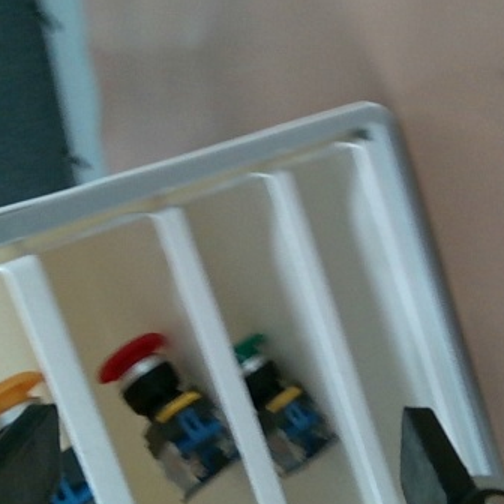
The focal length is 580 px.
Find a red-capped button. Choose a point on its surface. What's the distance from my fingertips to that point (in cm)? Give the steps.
Where the fingertips would meet: pixel (230, 439), depth ≈ 16.4 cm
Red-capped button: pixel (147, 344), depth ≈ 29.7 cm
Forward = object depth - fingertip depth = 29.7 - 16.4 = 13.3 cm
Right of the fingertips ≈ -5.1 cm
Down from the fingertips ≈ 0.2 cm
Total distance = √(forward² + right² + down²) = √(13.3² + (-5.1)² + 0.2²) = 14.2 cm
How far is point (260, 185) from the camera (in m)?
0.300
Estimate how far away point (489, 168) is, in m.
0.303
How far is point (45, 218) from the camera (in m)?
0.220
